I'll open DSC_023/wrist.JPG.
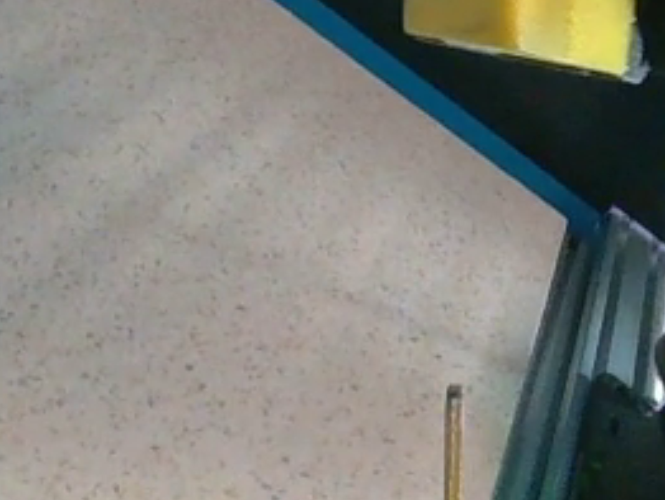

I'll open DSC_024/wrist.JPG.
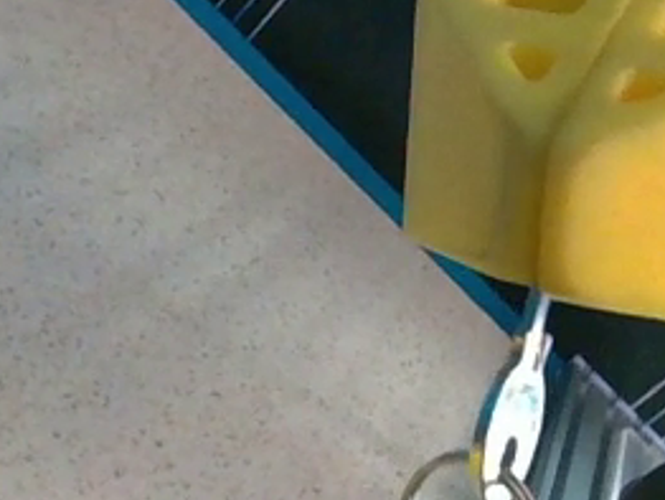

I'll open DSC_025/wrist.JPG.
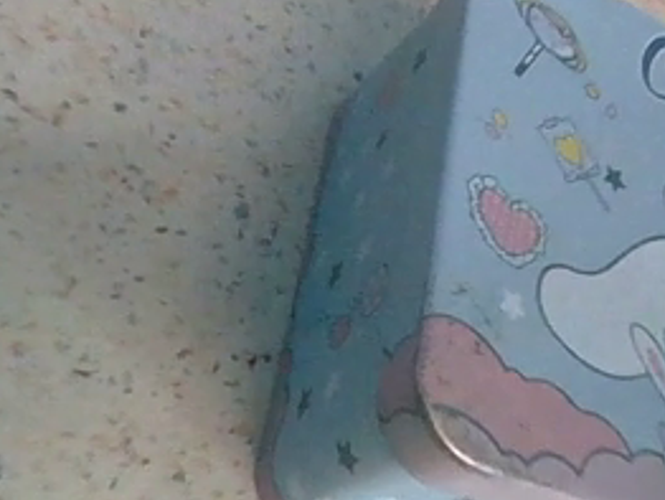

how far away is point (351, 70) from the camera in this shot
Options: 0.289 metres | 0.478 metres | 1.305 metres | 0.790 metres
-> 0.289 metres
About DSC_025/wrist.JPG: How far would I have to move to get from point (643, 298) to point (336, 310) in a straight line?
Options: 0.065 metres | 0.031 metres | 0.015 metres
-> 0.065 metres
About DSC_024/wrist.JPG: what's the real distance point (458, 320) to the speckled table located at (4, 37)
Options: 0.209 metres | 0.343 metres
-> 0.343 metres
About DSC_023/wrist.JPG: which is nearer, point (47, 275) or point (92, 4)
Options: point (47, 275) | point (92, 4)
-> point (47, 275)
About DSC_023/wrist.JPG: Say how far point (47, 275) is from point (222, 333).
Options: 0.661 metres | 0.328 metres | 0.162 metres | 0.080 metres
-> 0.080 metres
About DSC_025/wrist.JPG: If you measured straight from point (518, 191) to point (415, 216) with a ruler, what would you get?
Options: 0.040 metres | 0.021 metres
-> 0.021 metres
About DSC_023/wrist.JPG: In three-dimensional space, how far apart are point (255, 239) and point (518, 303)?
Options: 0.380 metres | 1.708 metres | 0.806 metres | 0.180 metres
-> 0.180 metres
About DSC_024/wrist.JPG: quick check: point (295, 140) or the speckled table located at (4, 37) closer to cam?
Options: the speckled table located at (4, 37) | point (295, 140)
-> the speckled table located at (4, 37)
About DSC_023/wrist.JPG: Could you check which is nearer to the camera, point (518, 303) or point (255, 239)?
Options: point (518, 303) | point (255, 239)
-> point (255, 239)
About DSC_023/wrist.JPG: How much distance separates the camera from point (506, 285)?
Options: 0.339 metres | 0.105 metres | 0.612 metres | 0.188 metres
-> 0.612 metres
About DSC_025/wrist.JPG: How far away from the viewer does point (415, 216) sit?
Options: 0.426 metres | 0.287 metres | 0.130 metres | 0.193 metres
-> 0.193 metres
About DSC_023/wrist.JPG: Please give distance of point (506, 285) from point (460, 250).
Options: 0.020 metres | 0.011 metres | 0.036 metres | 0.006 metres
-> 0.036 metres
